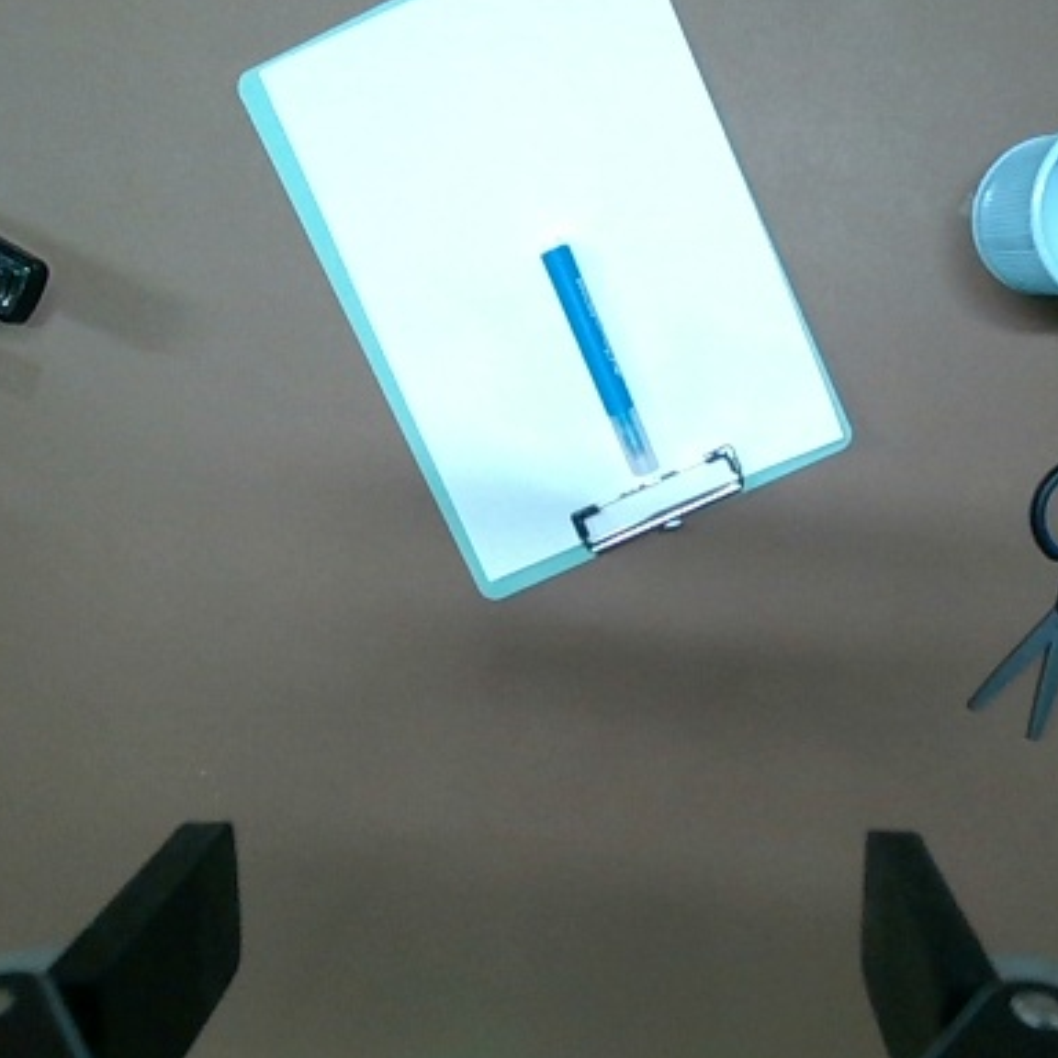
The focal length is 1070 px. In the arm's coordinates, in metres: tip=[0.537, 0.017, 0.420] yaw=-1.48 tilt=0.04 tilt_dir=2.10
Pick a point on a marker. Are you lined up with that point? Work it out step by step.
Marker: at (599, 359)
Going straight down, the gripper lands at: (629, 479)
Error right in the image: about -0.015 m
Error up in the image: about 0.065 m
Image right, in the arm's axes = (cos(yaw), sin(yaw)) = (cos(-1.48), sin(-1.48)) = (0.091, -0.996)
Image up, in the arm's axes = (-sin(yaw), cos(yaw)) = (0.996, 0.091)
Move = error right * image right + error up * image up = -0.015 * (0.091, -0.996) + 0.065 * (0.996, 0.091) = (0.063, 0.021) m
New position = tip + move = (0.537, 0.017) + (0.063, 0.021) = (0.600, 0.038) m
Length of the move = sqrt(0.063^2 + 0.021^2) = 0.066 m
Lined up (within 0.02 m)? 0.066 >= 0.02, so no
